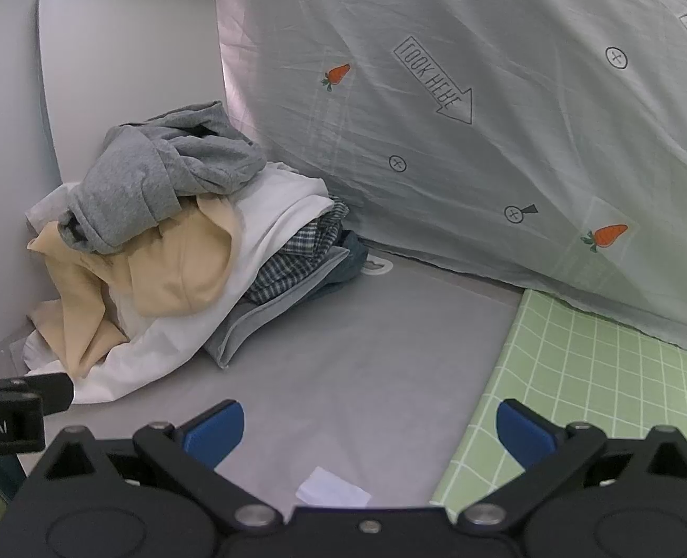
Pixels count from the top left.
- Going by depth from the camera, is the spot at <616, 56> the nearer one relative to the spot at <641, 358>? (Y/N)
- Y
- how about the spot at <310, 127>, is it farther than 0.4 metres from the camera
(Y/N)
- Y
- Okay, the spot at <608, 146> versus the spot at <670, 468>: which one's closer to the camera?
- The spot at <670, 468>
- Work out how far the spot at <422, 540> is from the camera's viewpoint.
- Around 0.047 metres
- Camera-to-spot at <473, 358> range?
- Around 0.452 metres
